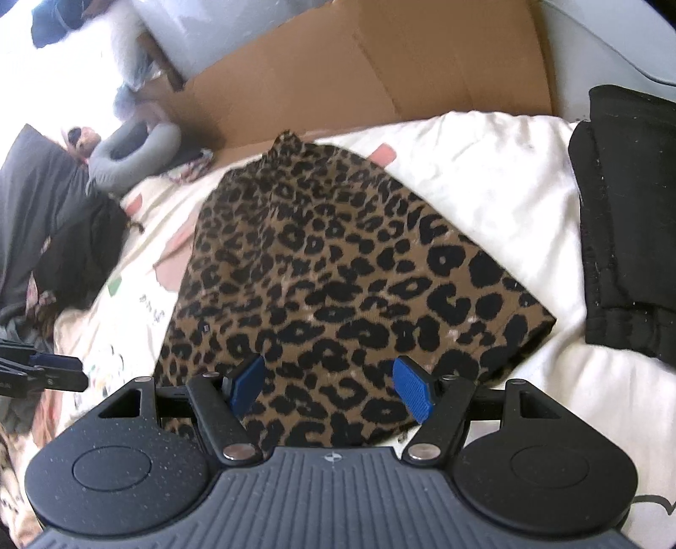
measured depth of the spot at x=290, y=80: 18.8 inches
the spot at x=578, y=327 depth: 6.0 inches
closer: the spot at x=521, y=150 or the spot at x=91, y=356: The spot at x=521, y=150
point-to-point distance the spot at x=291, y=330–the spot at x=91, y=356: 17.0 inches
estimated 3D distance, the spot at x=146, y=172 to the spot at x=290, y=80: 17.6 inches
